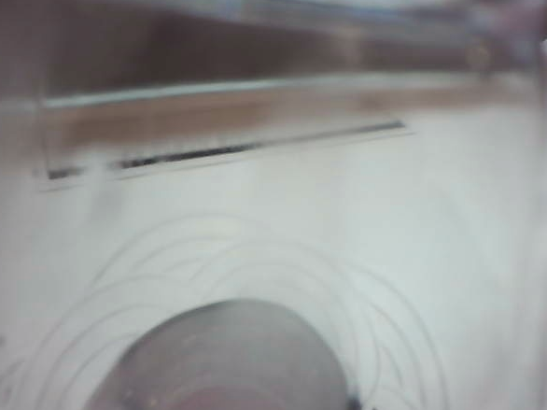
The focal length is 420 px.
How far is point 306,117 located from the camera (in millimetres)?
473

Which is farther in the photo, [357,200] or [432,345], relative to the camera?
[357,200]

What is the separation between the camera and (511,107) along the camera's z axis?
0.55m

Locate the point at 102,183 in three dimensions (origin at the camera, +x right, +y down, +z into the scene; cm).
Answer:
(-13.7, -1.7, 34.1)

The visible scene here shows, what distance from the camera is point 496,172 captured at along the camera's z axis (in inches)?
16.47

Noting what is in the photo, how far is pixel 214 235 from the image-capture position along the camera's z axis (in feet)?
1.00

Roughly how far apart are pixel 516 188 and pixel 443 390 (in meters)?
0.25

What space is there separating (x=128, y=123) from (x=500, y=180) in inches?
14.38

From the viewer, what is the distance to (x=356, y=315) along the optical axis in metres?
0.26

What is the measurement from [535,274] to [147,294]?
27.2cm

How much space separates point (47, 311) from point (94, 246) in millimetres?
55

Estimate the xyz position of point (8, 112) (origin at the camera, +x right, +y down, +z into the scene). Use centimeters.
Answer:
(-25.3, -8.8, 41.2)

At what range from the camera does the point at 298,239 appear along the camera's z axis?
0.31m

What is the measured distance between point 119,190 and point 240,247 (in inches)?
4.47

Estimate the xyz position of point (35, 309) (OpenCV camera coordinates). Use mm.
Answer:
(-135, 60, 243)

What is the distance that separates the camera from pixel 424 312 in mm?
268

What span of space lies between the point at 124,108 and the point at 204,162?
5.12 inches

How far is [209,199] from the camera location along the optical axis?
1.114ft

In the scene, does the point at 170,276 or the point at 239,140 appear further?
the point at 239,140

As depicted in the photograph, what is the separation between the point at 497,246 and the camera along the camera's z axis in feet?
1.07
